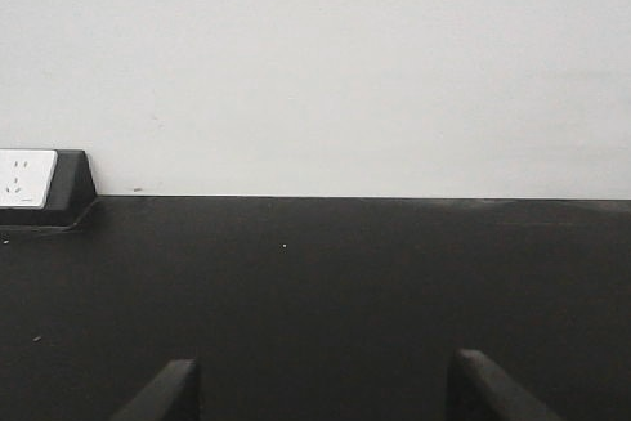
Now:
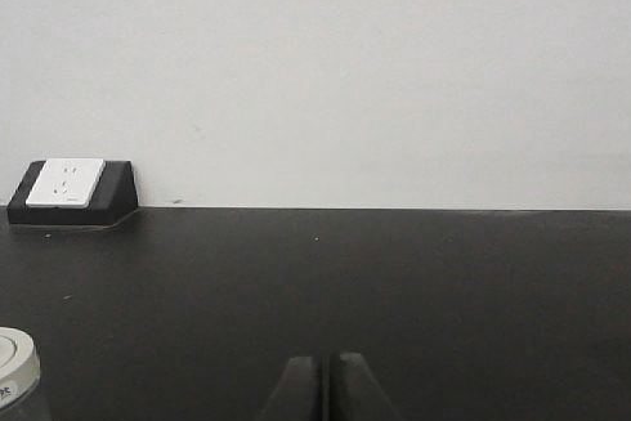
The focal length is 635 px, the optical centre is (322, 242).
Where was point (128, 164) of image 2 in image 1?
[82, 154]
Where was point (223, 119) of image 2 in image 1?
[181, 108]
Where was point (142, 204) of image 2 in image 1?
[100, 193]
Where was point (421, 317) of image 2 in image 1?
[391, 359]
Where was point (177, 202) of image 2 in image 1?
[137, 190]
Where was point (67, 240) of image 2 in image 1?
[27, 248]
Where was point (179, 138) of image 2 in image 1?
[135, 127]
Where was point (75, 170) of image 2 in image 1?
[26, 164]
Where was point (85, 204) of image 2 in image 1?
[41, 205]
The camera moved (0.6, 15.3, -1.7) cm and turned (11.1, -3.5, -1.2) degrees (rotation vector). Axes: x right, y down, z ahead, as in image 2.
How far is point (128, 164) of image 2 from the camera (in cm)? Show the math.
In image 1: (82, 154)
Lens distortion: small
Corrected for the turn = (82, 154) rotated by (-11.1, 3.5, 1.2) degrees = (128, 274)
Parallax in y = 274 - 164 = 110 px
Pixels from centre = 274 - 242 = 32 px
Depth = (focal length · move down - pixels from centre · move ahead) / parallax = (635 · 15.3 - 32 · (-1.7)) / 110 = (9715.5 - (-54.4)) / 110 = 9769.9 / 110 = 88.8 cm
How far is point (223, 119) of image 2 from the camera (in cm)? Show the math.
In image 1: (181, 108)
Lens distortion: small
Corrected for the turn = (181, 108) rotated by (-11.1, 3.5, 1.2) degrees = (225, 231)
Parallax in y = 231 - 119 = 112 px
Pixels from centre = 231 - 242 = -11 px
Depth = (focal length · move down - pixels from centre · move ahead) / parallax = (635 · 15.3 - (-11) · (-1.7)) / 112 = (9715.5 - 18.7) / 112 = 9696.8 / 112 = 86.6 cm
